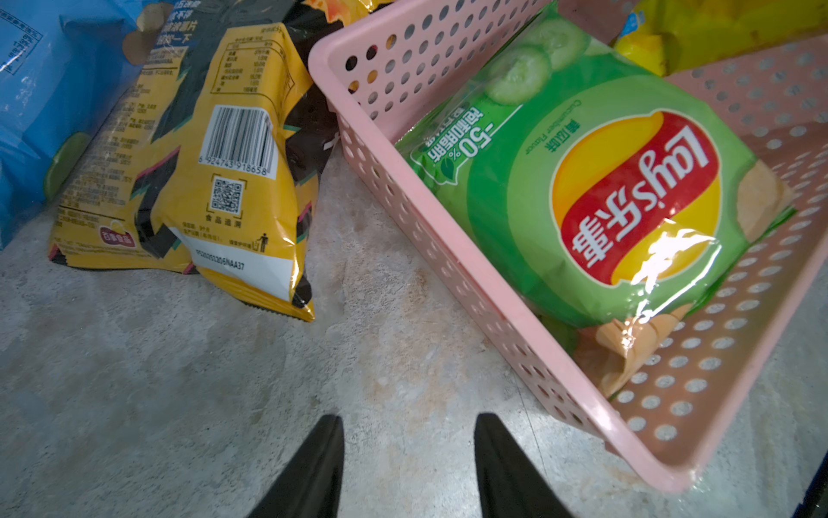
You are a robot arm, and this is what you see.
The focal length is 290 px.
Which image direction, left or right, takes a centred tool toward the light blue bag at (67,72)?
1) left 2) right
1
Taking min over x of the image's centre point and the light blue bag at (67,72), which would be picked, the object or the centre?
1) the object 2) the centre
1
